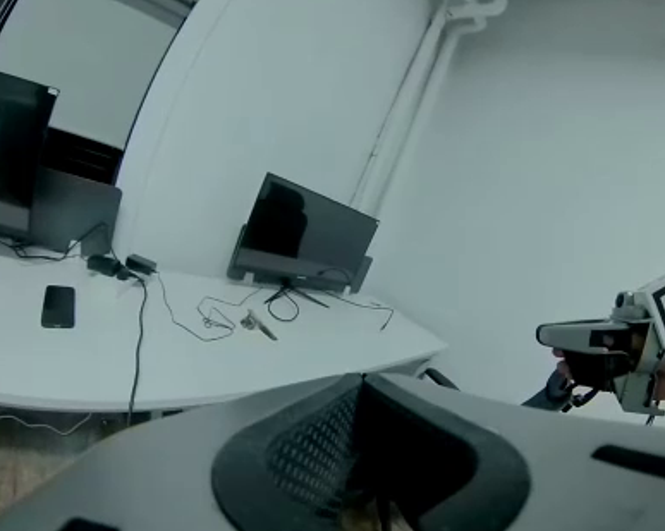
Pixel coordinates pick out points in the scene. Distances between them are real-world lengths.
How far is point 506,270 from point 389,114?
1082 mm

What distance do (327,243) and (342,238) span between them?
80 millimetres

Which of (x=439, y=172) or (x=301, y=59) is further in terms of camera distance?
(x=439, y=172)

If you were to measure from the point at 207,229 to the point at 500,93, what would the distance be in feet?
5.69

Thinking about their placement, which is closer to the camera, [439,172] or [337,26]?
[337,26]

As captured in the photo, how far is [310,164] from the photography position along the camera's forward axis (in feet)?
3.86

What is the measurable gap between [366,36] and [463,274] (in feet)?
4.46

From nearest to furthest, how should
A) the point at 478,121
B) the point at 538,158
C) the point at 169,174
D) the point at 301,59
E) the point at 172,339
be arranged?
1. the point at 172,339
2. the point at 169,174
3. the point at 301,59
4. the point at 538,158
5. the point at 478,121

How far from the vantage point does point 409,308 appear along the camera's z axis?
147.9cm

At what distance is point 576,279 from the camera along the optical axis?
0.91 meters

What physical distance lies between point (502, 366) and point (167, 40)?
2075 millimetres

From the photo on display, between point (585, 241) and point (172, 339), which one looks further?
point (585, 241)

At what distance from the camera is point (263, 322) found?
2.796 feet

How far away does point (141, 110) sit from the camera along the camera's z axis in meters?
0.68

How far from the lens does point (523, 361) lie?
103.6cm

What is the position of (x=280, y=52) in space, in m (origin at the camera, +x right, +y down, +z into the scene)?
(-0.230, -0.864, 0.870)

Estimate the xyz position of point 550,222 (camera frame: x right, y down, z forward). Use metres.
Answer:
(1.053, -0.200, 0.999)

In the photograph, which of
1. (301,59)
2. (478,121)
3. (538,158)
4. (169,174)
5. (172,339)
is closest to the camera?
(172,339)

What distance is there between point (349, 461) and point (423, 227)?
4.912ft

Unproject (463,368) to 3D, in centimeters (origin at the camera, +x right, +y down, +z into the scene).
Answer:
(68.0, 55.8, 123.2)

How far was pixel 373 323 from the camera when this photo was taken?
1.22 metres

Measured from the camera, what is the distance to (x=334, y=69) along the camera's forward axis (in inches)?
40.77

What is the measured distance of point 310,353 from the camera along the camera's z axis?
30.78 inches
